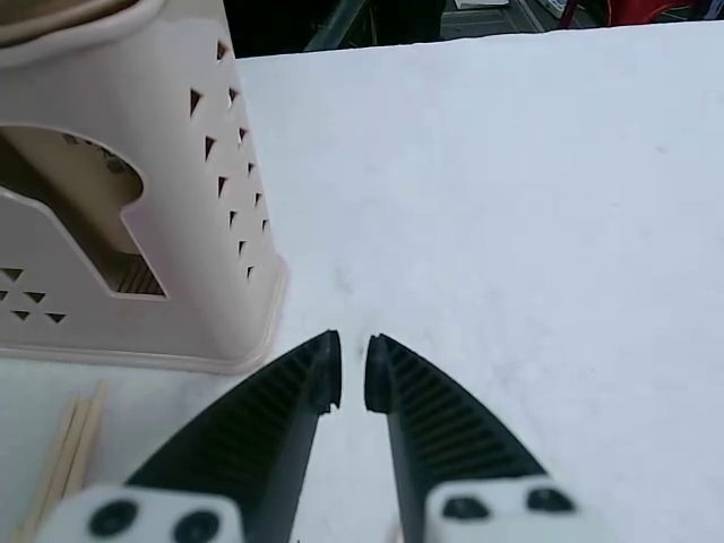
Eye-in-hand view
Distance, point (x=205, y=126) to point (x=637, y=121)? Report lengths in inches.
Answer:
12.0 in
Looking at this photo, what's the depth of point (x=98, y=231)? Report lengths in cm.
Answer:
16.6 cm
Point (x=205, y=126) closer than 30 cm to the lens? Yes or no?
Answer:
Yes
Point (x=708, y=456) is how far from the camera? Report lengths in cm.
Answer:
21.0 cm
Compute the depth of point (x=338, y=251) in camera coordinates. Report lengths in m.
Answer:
0.279 m
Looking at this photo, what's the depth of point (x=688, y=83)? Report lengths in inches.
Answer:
14.7 in
